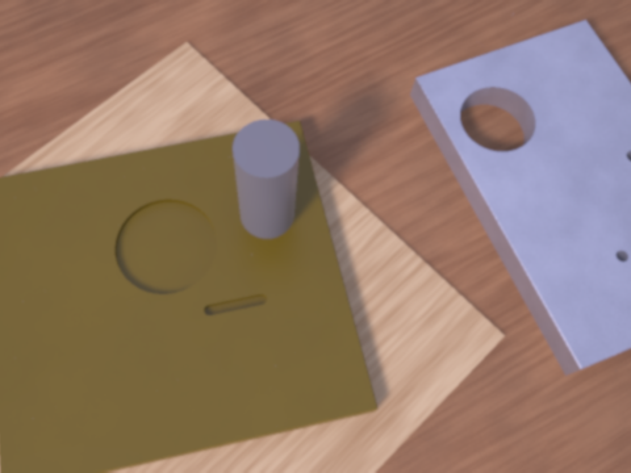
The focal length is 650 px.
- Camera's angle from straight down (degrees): 22
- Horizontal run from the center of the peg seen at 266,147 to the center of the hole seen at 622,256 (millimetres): 175
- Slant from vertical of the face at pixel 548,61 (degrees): 90
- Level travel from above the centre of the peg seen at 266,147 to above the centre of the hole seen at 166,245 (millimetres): 53
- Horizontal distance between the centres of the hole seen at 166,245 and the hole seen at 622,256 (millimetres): 223
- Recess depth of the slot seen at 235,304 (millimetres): 3
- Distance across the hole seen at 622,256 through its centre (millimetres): 6
